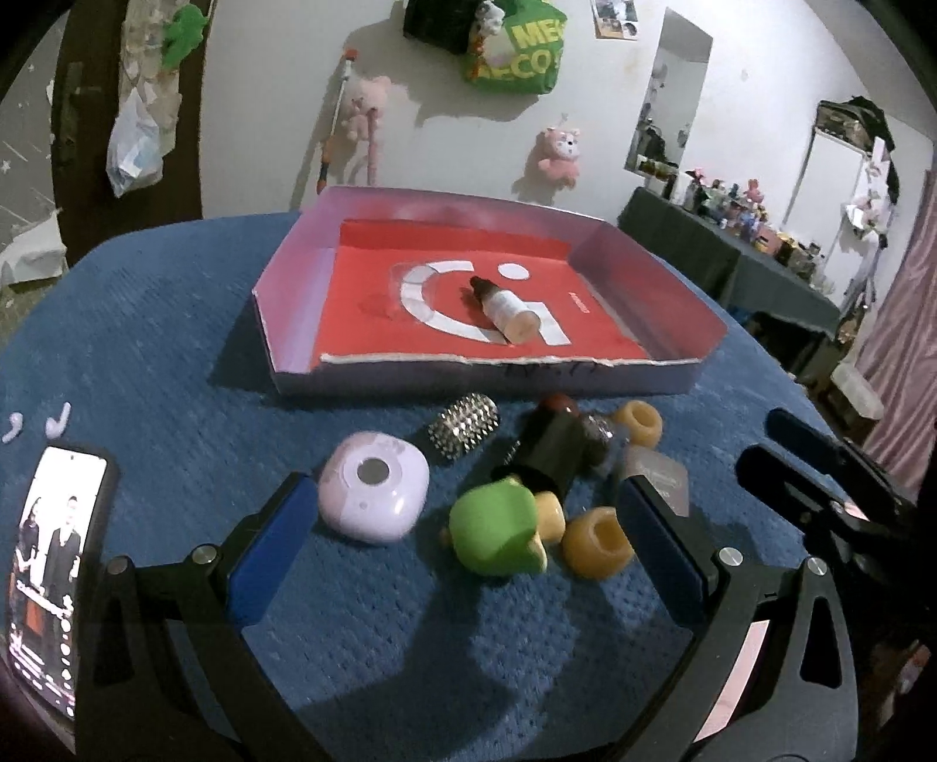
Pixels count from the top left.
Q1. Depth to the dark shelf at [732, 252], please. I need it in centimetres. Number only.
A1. 86.7

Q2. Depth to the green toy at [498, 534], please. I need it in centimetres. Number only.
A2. 12.6

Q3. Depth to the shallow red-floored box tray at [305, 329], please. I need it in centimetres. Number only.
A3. 23.7

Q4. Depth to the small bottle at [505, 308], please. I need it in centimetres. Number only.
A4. 26.1

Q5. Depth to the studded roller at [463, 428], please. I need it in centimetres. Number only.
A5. 17.3

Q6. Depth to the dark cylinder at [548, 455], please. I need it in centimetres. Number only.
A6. 15.3

